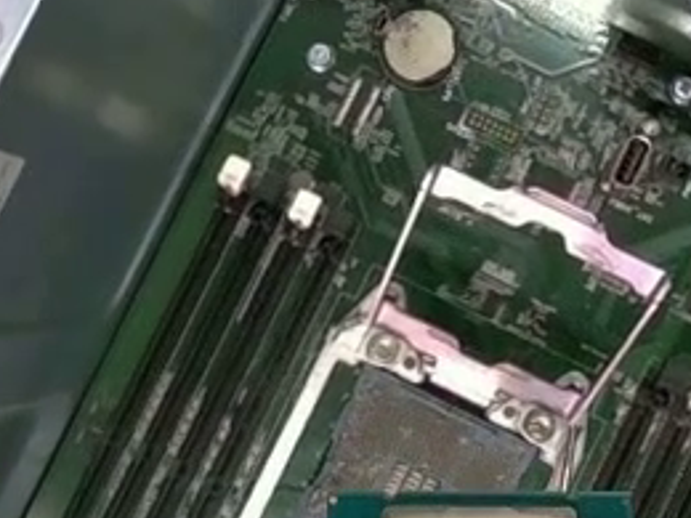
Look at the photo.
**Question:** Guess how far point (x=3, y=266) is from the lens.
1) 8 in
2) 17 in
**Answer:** 1) 8 in

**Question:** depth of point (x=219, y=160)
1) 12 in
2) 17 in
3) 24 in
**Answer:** 1) 12 in

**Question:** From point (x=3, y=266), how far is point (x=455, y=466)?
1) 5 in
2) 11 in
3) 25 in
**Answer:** 1) 5 in

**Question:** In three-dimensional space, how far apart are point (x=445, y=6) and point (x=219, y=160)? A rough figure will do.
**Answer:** 3 in

